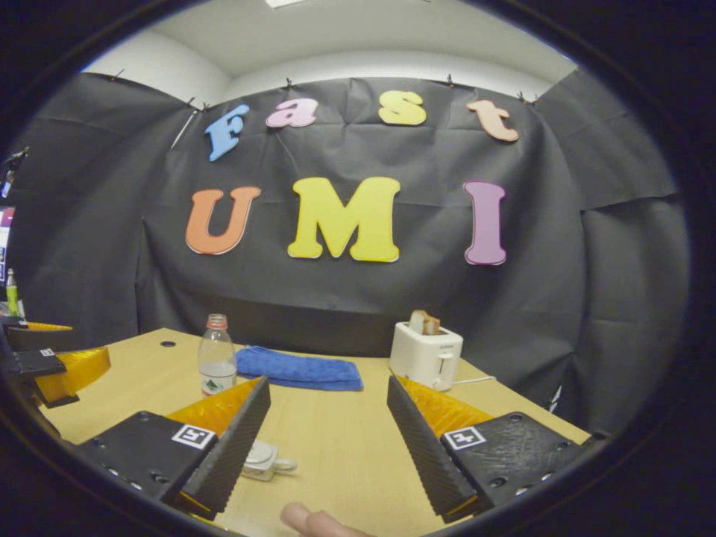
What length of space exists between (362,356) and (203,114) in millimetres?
1649

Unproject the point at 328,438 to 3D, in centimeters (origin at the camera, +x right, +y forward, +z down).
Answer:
(-4.1, 31.2, 33.6)

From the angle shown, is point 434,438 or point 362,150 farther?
point 362,150

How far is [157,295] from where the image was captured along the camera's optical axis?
757 millimetres

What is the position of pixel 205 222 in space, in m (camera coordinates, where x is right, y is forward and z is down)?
(-0.598, 0.789, -0.213)

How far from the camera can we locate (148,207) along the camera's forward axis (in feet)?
2.474

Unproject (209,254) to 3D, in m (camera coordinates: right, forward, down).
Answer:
(-0.552, 0.765, -0.062)

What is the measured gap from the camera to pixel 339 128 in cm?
81.0

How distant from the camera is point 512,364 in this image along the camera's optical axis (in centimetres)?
63.9

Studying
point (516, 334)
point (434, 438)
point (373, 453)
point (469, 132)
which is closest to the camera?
point (434, 438)

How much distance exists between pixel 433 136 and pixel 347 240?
585 mm

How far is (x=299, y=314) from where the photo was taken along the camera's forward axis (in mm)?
735

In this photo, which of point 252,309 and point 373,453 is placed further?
point 252,309

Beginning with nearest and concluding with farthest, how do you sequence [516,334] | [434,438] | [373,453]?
[434,438] → [373,453] → [516,334]

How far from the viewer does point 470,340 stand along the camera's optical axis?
70.2 cm

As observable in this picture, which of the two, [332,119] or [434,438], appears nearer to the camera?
[434,438]

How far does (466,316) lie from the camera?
0.703 meters

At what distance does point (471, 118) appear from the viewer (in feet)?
2.381

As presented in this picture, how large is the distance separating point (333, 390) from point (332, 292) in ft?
1.118

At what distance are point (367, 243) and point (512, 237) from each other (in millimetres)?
480

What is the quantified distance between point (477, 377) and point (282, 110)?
1.412m

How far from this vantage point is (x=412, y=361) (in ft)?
1.701

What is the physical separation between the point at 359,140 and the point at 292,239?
504mm
